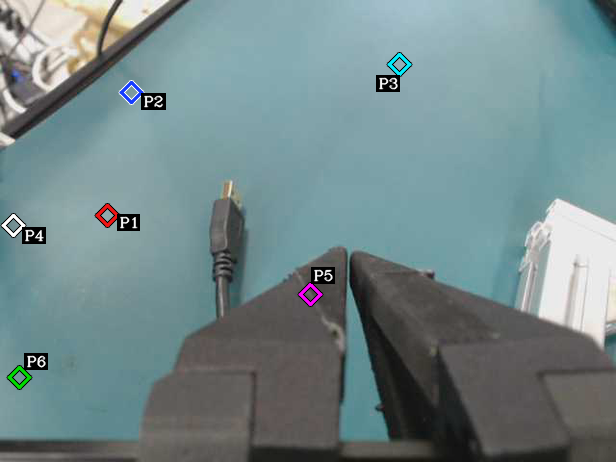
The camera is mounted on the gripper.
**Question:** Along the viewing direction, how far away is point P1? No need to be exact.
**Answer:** Around 278 mm.

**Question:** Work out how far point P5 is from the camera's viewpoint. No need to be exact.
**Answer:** Estimated at 101 mm.

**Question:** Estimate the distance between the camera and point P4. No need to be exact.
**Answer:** Estimated at 264 mm.

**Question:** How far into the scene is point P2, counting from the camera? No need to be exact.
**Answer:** 330 mm or so.

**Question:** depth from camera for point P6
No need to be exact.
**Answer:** Somewhere near 224 mm.

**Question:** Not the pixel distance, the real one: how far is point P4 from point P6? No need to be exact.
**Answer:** That's roughly 71 mm.

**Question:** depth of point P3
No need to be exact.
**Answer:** 406 mm.

